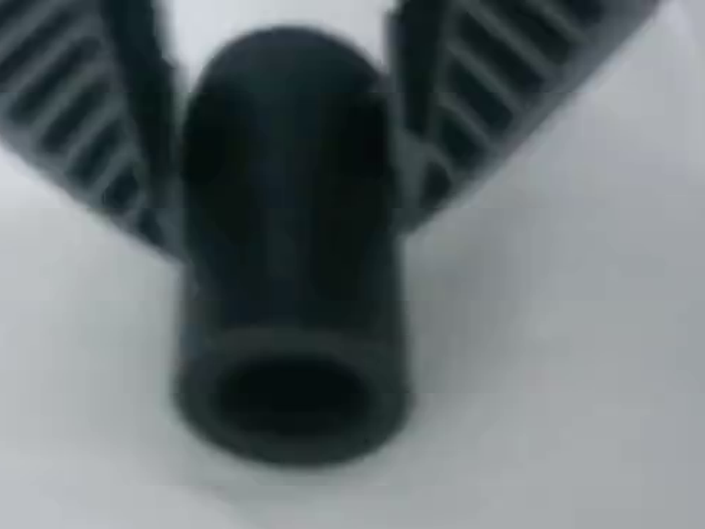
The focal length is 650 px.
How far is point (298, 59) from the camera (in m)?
0.091
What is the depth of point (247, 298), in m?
0.084
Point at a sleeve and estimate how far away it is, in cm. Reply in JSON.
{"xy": [292, 289], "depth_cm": 8.3}
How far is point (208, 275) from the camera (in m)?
0.088
